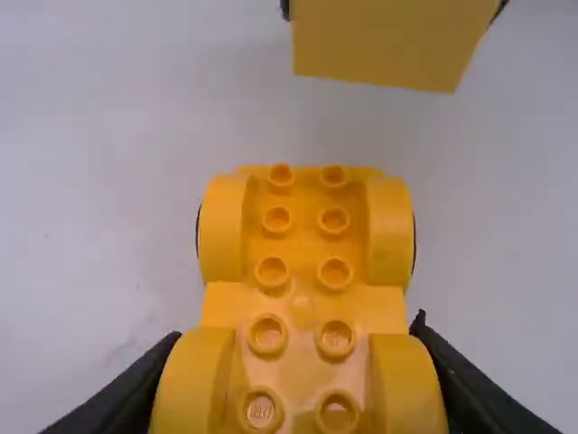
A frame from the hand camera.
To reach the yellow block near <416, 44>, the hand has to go right.
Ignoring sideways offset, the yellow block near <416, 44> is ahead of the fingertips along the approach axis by 0.9 centimetres.
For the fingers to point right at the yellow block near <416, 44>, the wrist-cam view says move up.
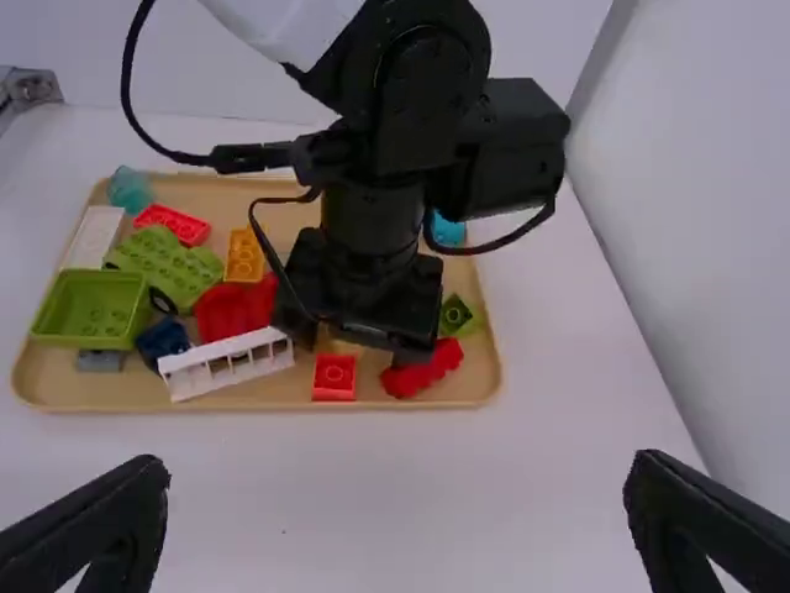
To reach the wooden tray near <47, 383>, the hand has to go left.
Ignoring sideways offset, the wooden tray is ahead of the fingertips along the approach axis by 22.4 centimetres.
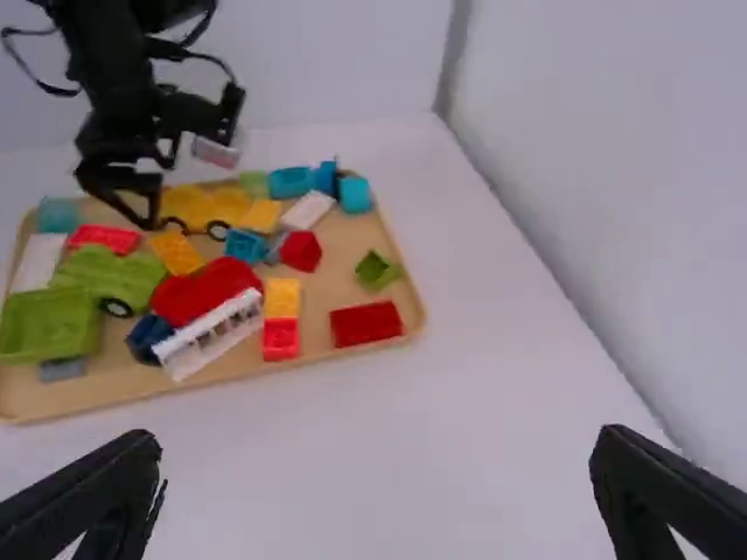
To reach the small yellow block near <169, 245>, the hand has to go left.
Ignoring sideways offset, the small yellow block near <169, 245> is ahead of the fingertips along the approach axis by 35.8 centimetres.
